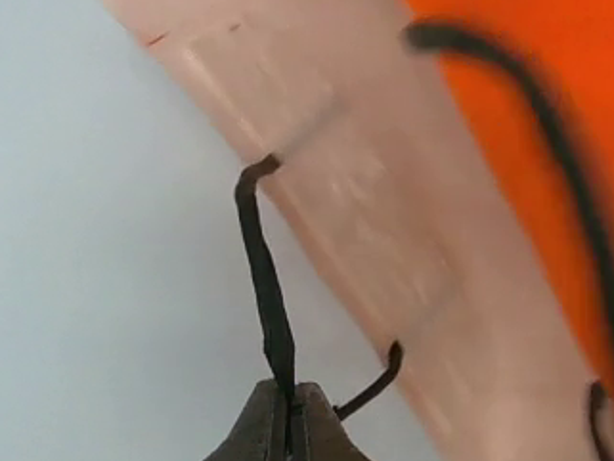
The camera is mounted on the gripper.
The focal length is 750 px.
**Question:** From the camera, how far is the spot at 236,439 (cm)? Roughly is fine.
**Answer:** approx. 11 cm

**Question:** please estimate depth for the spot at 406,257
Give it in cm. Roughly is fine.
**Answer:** approx. 29 cm

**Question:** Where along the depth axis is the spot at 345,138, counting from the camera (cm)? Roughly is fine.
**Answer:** approx. 29 cm

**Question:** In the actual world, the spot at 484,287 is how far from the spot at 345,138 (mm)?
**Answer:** approx. 78 mm

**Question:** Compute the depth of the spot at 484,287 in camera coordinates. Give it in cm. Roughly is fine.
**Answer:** approx. 29 cm

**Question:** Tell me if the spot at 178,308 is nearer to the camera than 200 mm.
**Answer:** no

